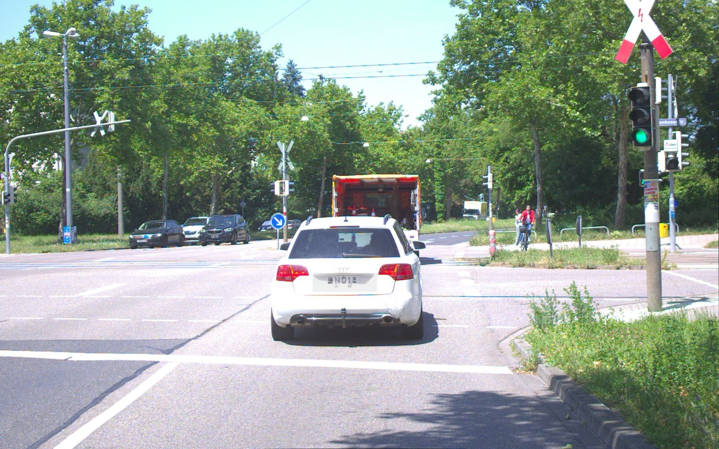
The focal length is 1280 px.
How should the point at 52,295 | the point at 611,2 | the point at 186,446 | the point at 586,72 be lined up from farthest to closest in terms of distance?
the point at 586,72, the point at 611,2, the point at 52,295, the point at 186,446

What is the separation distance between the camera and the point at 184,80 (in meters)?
79.4

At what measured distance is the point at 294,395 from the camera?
1058 centimetres

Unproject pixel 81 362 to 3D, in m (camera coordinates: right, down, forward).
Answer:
(-2.80, 1.44, 13.04)

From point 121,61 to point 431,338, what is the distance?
56747 mm

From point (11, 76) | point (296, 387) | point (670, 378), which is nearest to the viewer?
point (670, 378)

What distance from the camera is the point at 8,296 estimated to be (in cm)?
2229

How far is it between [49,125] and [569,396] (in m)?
61.2

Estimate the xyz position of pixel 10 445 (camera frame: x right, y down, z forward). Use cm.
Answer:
(-224, 145, 829)

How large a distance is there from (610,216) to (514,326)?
48.9 metres

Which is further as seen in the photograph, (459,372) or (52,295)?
(52,295)

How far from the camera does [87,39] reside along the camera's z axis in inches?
2739

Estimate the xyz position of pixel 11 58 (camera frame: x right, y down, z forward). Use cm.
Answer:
(-1798, -832, 6672)

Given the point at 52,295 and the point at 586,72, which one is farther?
the point at 586,72

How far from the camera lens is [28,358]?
1329 centimetres

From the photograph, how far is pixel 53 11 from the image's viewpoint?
72.0 metres

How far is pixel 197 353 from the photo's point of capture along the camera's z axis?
13881 mm

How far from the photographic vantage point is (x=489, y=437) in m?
8.62

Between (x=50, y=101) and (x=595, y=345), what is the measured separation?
57.2 meters

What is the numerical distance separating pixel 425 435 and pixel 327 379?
117 inches

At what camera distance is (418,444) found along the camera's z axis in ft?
27.6

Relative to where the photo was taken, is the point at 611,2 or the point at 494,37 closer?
the point at 611,2

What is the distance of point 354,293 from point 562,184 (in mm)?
64057
